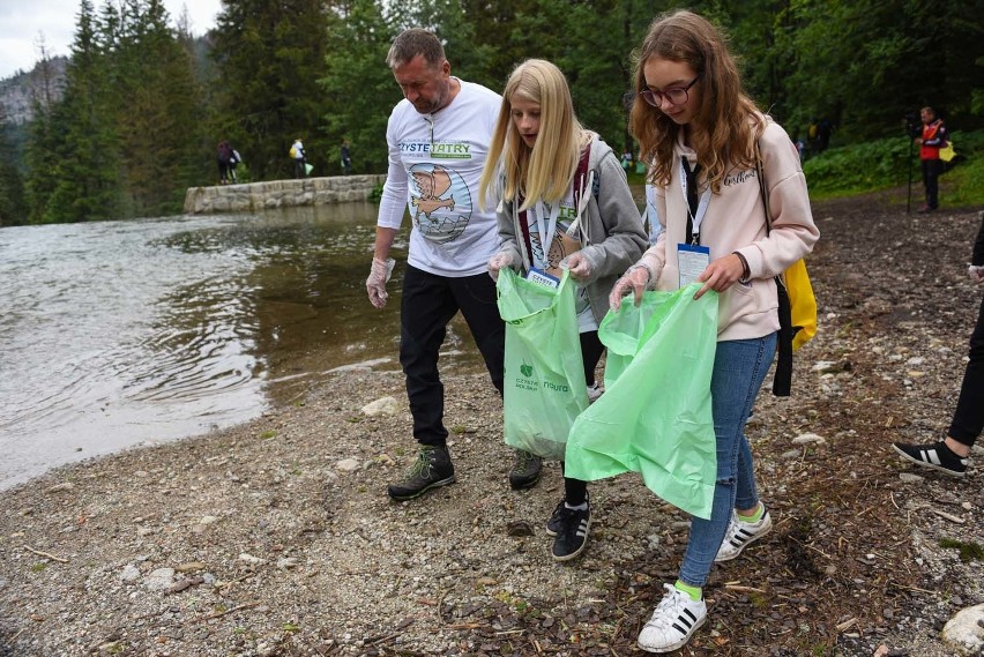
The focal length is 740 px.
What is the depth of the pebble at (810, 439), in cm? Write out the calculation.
Endpoints: (792, 440), (825, 439)
Actual size ~ 16.5 cm
Apparent size = sqrt((825 - 792)**2 + (440 - 439)**2) = 33 px
Distance = focal length * actual size / apparent size = 740 * 16.5 / 33 = 370.0 cm
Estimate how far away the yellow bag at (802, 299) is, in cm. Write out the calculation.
Endpoints: (795, 262), (807, 342)
Actual size ~ 24.7 cm
Apparent size = sqrt((807 - 795)**2 + (342 - 262)**2) = 81 px
Distance = focal length * actual size / apparent size = 740 * 24.7 / 81 = 225.7 cm
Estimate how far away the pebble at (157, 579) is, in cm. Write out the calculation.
Endpoints: (144, 581), (173, 581)
Actual size ~ 12.0 cm
Apparent size = 173 - 144 = 29 px
Distance = focal length * actual size / apparent size = 740 * 12.0 / 29 = 306.2 cm
